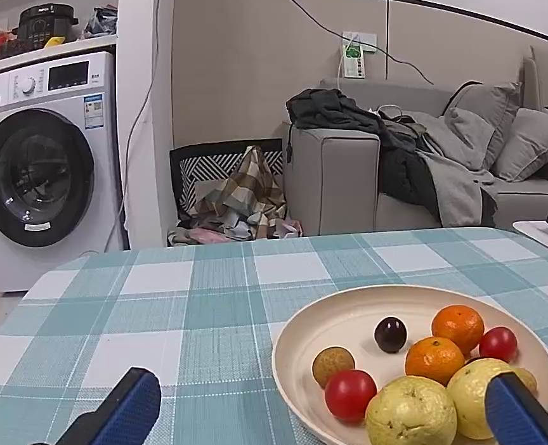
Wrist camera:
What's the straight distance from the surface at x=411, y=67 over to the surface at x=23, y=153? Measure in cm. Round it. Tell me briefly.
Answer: roughly 227 centimeters
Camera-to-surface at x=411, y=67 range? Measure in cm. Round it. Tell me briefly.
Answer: Depth: 232 centimeters.
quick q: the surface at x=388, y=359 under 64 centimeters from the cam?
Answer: Yes.
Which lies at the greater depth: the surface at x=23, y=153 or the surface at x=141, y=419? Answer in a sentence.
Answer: It would be the surface at x=23, y=153.
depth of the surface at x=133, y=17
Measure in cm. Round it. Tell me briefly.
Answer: Depth: 126 centimeters.
